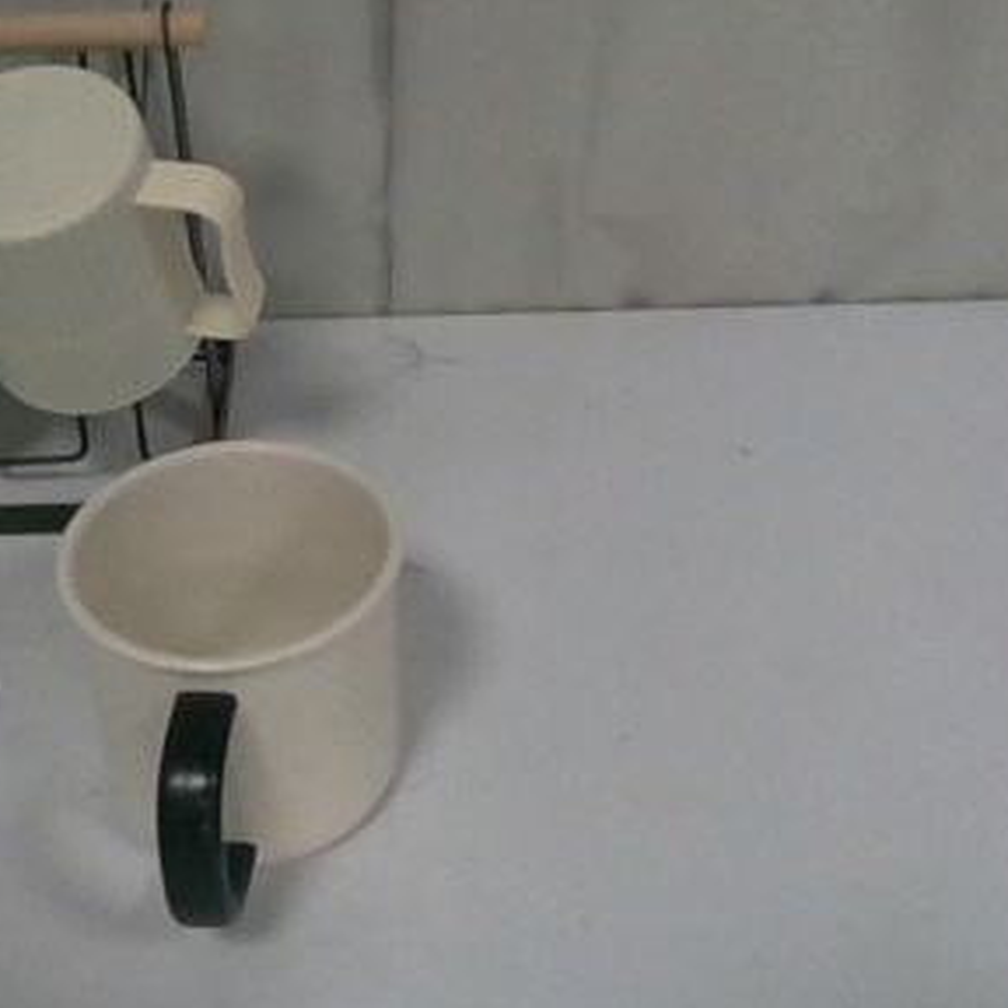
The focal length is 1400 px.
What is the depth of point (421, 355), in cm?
61.9
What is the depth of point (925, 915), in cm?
37.2
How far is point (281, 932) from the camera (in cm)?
37.2
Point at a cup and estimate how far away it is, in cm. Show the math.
Position in the image: (229, 575)
Endpoints: (200, 446), (307, 852)
Span in the image = sqrt((307 - 200)^2 + (852 - 446)^2) = 420 px
True span: about 11.9 cm
Distance = focal length * true span / span in the image = 1400 * 11.9 / 420 = 39.7 cm
